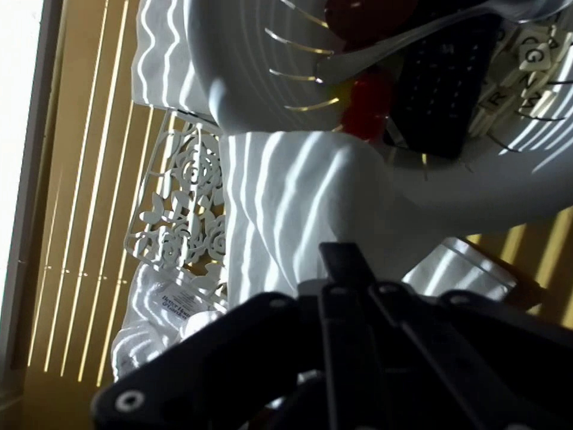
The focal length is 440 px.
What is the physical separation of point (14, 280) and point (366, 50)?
0.499 m

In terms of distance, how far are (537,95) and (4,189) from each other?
1.829ft

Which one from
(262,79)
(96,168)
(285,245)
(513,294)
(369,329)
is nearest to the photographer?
(369,329)

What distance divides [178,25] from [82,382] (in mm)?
427

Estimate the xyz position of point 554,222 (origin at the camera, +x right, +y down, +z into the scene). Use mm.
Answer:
(206, 6, 349)

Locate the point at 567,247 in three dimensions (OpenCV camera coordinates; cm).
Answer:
(21.4, 2.5, 34.7)

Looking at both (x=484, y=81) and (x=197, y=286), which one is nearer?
(x=484, y=81)

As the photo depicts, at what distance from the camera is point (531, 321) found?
0.114 m

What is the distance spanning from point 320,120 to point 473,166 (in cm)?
11.7

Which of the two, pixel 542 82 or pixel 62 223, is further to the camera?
pixel 62 223

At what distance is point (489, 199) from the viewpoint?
0.743 feet

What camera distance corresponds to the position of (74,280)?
0.510m

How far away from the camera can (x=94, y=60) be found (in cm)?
48.0

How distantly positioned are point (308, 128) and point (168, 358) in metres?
0.258

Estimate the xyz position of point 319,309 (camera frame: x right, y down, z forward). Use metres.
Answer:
(0.009, 0.027, 0.125)

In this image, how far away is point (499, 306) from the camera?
12.1 centimetres

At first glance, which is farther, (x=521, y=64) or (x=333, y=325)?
(x=521, y=64)

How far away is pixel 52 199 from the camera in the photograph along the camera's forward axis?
512 mm

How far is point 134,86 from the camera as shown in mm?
455

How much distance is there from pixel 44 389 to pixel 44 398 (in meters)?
0.014

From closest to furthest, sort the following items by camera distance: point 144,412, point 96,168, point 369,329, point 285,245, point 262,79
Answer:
point 144,412
point 369,329
point 285,245
point 262,79
point 96,168

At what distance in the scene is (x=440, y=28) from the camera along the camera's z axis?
311 millimetres

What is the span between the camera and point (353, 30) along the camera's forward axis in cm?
34.4
